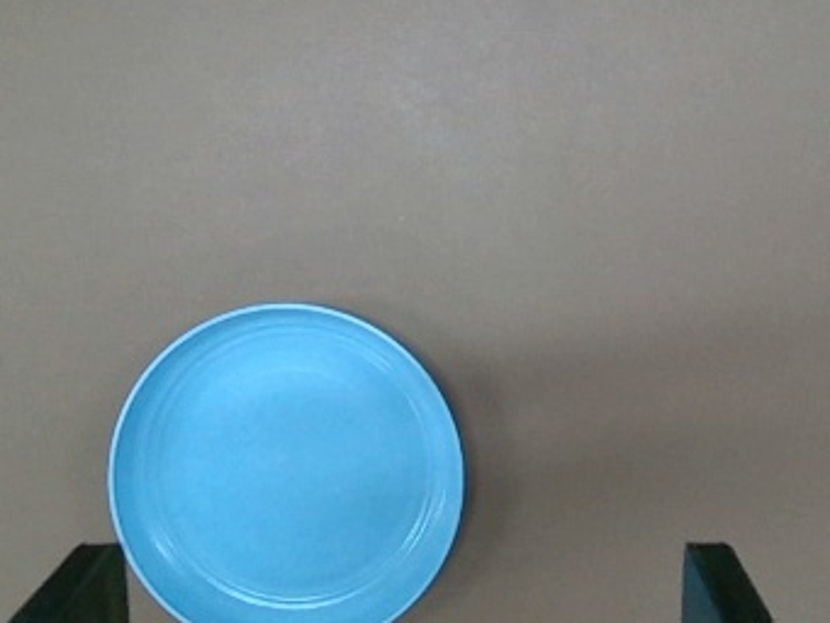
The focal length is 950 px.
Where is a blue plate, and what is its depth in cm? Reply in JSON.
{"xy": [283, 463], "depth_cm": 54.2}
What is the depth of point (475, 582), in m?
0.549
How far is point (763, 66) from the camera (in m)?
0.546
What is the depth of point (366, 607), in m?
0.534
